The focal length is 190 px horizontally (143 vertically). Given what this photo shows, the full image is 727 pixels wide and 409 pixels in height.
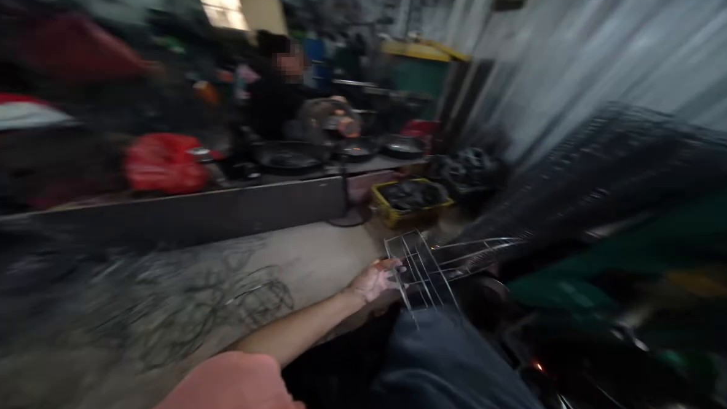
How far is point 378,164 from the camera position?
1.271 m

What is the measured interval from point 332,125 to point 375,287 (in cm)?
81.5

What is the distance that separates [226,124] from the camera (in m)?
1.589

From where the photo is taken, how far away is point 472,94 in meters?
1.417

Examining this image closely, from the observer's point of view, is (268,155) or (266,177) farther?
(268,155)

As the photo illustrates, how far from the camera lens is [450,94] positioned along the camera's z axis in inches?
60.82

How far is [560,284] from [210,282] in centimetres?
152.5

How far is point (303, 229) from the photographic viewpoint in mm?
1291

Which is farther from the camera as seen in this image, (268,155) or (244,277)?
(268,155)

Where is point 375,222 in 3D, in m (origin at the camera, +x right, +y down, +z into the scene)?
(0.093, 0.166, 1.340)

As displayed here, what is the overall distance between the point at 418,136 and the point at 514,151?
29.85 inches

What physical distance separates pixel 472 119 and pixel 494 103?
0.609 ft

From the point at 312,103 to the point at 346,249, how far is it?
3.429 feet

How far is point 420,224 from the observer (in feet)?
4.212

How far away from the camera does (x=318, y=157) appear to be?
122.4 cm

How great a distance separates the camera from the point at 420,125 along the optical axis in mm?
1622

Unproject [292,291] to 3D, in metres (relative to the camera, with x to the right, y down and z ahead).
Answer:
(-0.341, 0.571, 1.012)

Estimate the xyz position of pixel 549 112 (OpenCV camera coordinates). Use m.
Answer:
(1.125, -0.741, 1.051)

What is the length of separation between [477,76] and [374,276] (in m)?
1.929

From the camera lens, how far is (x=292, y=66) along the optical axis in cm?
131.0
